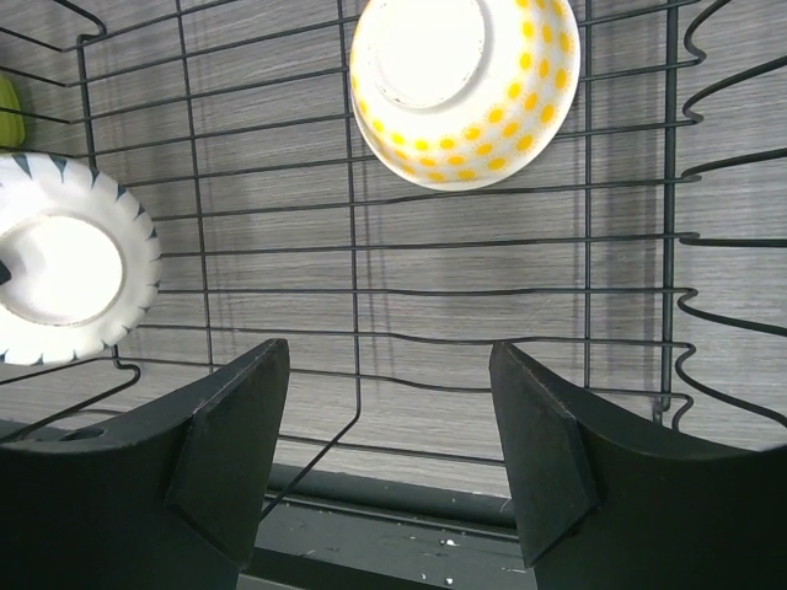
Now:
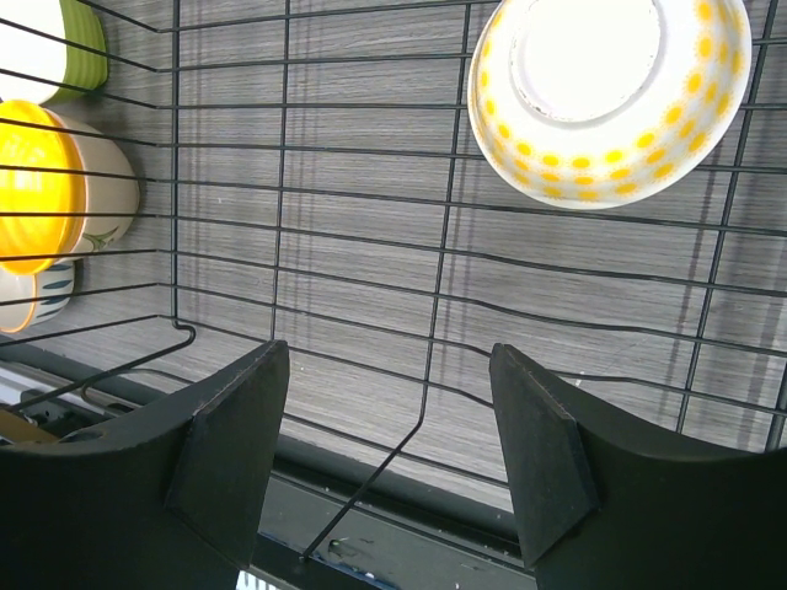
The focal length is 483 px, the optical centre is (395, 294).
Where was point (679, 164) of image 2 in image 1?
[537, 135]
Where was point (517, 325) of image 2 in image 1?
[435, 308]
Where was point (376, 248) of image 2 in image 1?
[298, 259]
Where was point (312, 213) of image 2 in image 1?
[235, 235]
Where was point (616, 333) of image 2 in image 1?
[522, 300]
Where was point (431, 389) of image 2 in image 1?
[368, 383]
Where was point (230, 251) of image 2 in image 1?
[164, 284]
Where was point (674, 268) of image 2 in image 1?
[561, 232]
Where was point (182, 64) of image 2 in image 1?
[95, 114]
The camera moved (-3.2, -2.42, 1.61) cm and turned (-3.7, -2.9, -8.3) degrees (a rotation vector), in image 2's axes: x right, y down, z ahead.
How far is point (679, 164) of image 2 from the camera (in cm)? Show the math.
In image 1: (537, 135)
Lens distortion: small
With the camera's turn undone = (537, 135) rotated by (3.7, 2.9, 8.3) degrees = (592, 122)
Disparity in x = 592 − 679 = -87 px
Pixels from centre = 592 − 395 = 197 px
Depth = (focal length × move right − pixels from centre × move ahead) ÷ disparity = (483 × (-3.2) − 197 × 1.61) ÷ (-87) = (-1545.6 − 317.17) ÷ (-87) = -1862.77 ÷ (-87) = 21.4 cm
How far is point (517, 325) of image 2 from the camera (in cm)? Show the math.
In image 1: (435, 308)
Lens distortion: small
With the camera's turn undone = (435, 308) rotated by (3.7, 2.9, 8.3) degrees = (459, 284)
Disparity in x = 459 − 517 = -58 px
Pixels from centre = 459 − 395 = 64 px
Depth = (focal length × move right − pixels from centre × move ahead) ÷ disparity = (483 × (-3.2) − 64 × 1.61) ÷ (-58) = (-1545.6 − 103.04) ÷ (-58) = -1648.64 ÷ (-58) = 28.4 cm
